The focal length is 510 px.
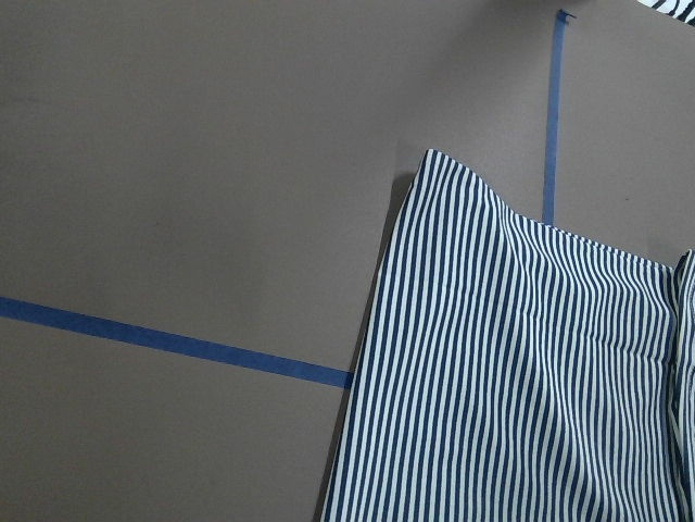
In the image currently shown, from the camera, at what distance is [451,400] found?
319mm

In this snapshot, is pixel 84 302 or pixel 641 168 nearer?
pixel 84 302

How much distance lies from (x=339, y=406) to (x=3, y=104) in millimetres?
263

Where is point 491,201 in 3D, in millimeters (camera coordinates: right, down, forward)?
(101, -44, 355)

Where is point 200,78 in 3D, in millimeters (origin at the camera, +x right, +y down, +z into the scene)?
(-96, -121, 330)

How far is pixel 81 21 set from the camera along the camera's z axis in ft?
1.04

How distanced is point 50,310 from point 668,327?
413 millimetres

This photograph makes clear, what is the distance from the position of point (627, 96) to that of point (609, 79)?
0.02m

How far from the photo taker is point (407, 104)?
37.1cm

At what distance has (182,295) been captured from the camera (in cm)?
29.1

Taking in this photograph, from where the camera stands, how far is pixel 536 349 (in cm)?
34.0

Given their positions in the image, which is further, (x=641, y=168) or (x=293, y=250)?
(x=641, y=168)

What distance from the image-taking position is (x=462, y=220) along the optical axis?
13.66 inches

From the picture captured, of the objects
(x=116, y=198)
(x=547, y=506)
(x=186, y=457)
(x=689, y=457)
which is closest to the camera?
(x=186, y=457)

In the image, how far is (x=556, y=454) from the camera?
12.83 inches

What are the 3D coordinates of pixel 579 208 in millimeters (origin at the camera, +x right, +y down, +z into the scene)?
(179, -43, 391)

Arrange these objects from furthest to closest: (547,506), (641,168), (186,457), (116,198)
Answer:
(641,168) → (547,506) → (116,198) → (186,457)

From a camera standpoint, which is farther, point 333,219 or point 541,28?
point 541,28

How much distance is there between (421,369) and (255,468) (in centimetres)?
11.5

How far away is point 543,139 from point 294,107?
198mm

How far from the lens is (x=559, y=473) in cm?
32.4

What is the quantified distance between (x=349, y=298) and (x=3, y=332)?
189 mm

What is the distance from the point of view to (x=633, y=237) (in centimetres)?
40.0
